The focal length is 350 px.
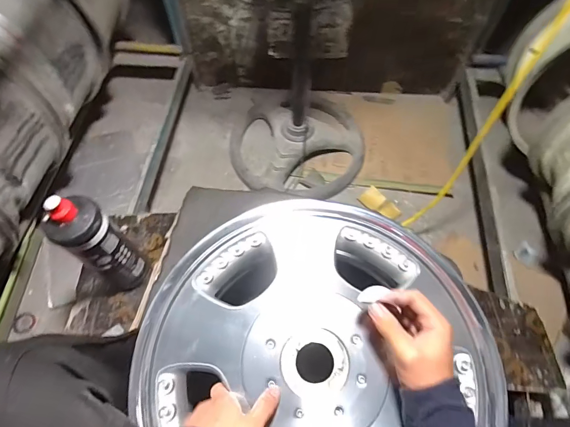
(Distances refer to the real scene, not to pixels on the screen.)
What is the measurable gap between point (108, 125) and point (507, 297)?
3.992 feet

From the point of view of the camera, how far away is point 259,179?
101.8cm

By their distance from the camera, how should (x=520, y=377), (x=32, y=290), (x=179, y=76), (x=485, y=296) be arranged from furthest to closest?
(x=179, y=76) > (x=32, y=290) > (x=485, y=296) > (x=520, y=377)

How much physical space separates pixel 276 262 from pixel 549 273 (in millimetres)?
797

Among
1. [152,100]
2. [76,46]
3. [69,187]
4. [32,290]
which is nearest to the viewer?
[76,46]

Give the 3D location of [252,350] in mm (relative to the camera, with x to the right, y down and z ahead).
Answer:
(-42, 177, 457)

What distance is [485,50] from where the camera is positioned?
1076 mm

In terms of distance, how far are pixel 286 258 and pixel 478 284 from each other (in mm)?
619

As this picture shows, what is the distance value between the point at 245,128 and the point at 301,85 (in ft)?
1.033

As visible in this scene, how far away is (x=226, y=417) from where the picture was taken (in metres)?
0.381

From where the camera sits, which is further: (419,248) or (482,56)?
(482,56)

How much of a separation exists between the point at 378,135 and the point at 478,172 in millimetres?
397

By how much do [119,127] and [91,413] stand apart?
1007mm

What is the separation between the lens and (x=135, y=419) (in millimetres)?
430

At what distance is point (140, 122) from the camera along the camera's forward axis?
117.0 centimetres

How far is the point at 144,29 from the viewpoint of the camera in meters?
1.755

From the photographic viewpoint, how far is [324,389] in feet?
1.446

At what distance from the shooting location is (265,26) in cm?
107.0

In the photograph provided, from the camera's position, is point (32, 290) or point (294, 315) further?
point (32, 290)

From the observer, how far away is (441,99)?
124.9 centimetres

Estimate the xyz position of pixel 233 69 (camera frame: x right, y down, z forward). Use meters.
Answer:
(-0.174, -0.486, 1.188)

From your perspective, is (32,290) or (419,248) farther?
(32,290)

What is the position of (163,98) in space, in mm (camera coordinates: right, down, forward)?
(-436, -414, 1272)
